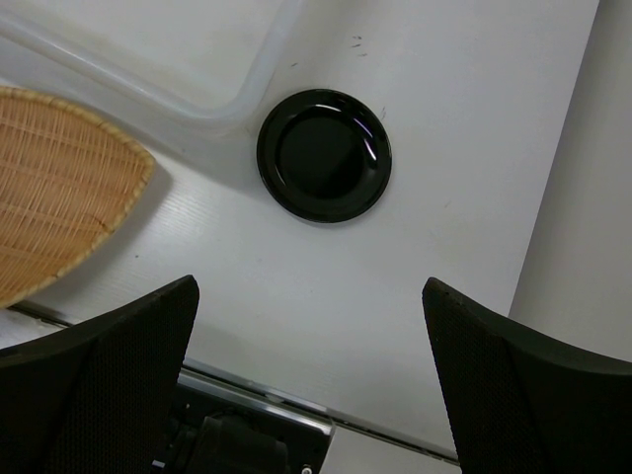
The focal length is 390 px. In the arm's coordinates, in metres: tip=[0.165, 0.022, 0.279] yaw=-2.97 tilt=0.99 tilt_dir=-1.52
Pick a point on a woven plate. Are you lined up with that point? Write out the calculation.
Woven plate: pixel (75, 175)
Where the gripper would land if lowered vertically: (274, 279)
Offset right in the picture ≈ -0.192 m
Offset up in the picture ≈ 0.097 m
Picture right, in the arm's axes = (cos(yaw), sin(yaw)) = (cos(-2.97), sin(-2.97)) = (-0.985, -0.171)
Picture up, in the arm's axes = (-sin(yaw), cos(yaw)) = (0.171, -0.985)
Move = offset right × picture right + offset up × picture up = -0.192 × (-0.985, -0.171) + 0.097 × (0.171, -0.985) = (0.206, -0.063) m
Target = tip + move = (0.165, 0.022) + (0.206, -0.063) = (0.371, -0.041) m
Length of the move = √(0.206² + (-0.063)²) = 0.215 m
Lined up (within 0.02 m)? 0.215 ≥ 0.02, so no
